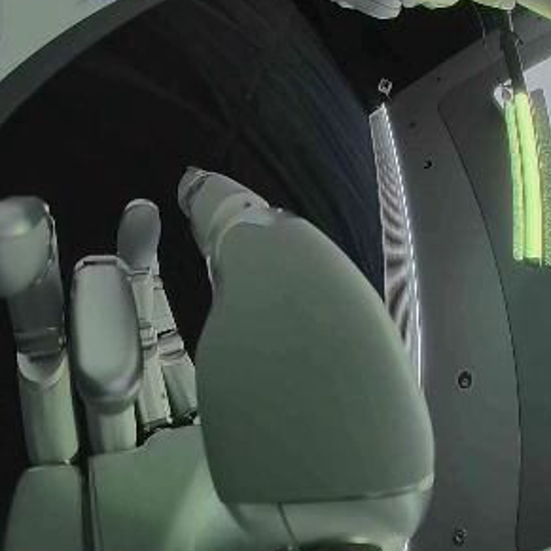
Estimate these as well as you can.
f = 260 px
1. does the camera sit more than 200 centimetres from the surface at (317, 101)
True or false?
False
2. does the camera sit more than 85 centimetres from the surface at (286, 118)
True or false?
True
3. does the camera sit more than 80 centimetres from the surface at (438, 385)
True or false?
True
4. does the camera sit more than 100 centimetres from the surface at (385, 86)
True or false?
True
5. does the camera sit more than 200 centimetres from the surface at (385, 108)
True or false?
True
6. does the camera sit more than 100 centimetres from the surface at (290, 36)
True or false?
True
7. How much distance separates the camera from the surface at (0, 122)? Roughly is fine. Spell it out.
Fourteen centimetres
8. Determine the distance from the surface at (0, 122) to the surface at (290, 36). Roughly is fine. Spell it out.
One hundred ninety-six centimetres
